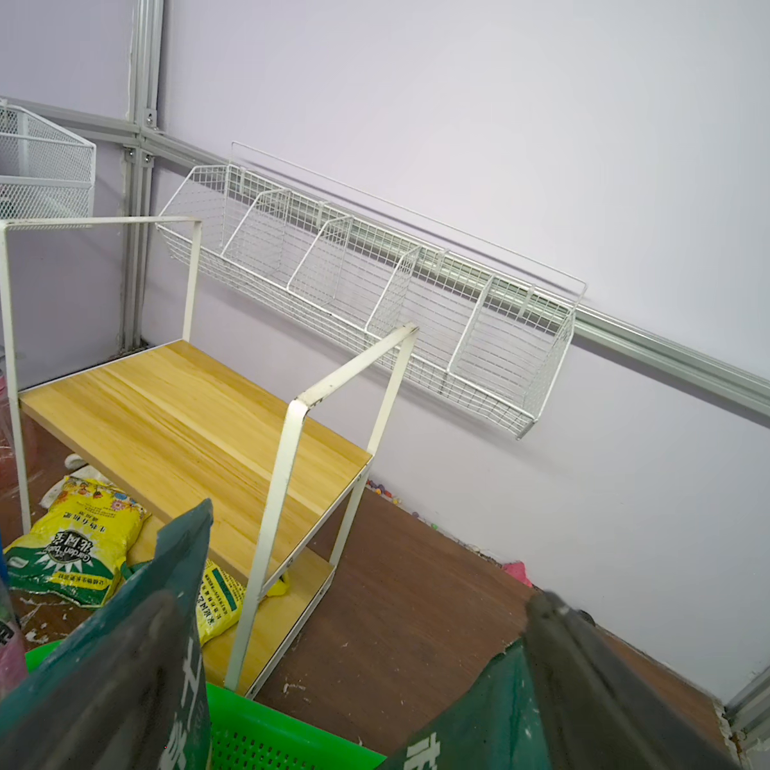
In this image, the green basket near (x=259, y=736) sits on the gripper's left.
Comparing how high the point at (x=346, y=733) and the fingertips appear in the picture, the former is lower.
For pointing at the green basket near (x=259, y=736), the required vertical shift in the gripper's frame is down.
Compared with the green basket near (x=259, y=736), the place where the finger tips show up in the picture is higher.
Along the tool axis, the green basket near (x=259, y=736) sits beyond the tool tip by 0.116 m.
